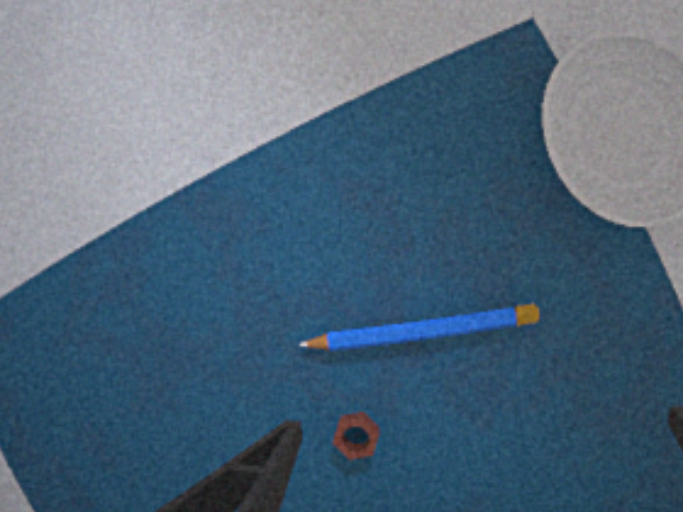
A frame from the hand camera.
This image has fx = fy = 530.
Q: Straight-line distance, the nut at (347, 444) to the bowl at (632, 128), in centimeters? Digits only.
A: 21
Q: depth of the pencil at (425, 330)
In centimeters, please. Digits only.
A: 24
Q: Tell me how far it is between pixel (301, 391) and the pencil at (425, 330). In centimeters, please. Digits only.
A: 7
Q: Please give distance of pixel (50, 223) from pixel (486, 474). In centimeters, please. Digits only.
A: 26
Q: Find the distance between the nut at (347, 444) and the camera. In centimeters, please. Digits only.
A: 24
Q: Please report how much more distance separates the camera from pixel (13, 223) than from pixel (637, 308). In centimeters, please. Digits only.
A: 4
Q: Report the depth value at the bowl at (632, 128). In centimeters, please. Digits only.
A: 23
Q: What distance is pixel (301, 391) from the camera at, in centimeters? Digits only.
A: 25
